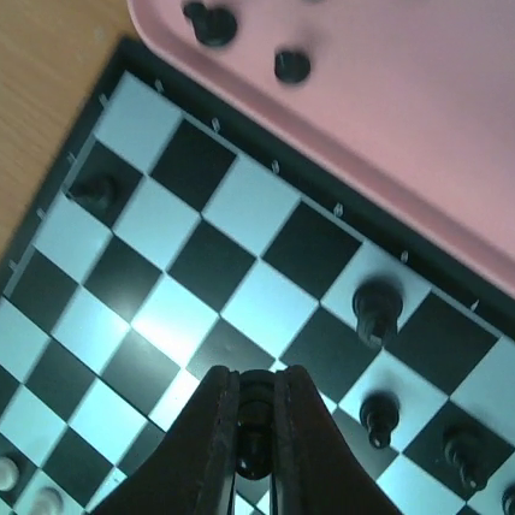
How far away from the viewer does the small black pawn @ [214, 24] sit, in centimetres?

20.0

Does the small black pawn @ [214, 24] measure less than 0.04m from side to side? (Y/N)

Y

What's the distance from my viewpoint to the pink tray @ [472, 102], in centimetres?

18.9

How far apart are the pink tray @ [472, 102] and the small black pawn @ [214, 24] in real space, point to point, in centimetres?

11.1

